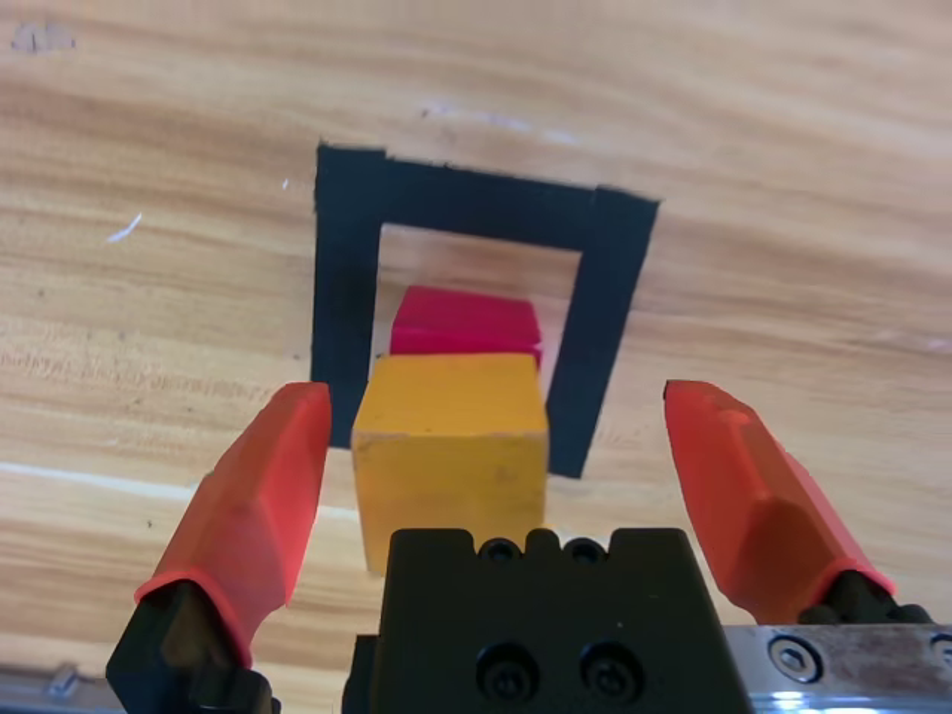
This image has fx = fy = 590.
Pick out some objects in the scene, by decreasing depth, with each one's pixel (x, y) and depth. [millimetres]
red cube: [429, 320]; 164 mm
yellow cube: [460, 441]; 119 mm

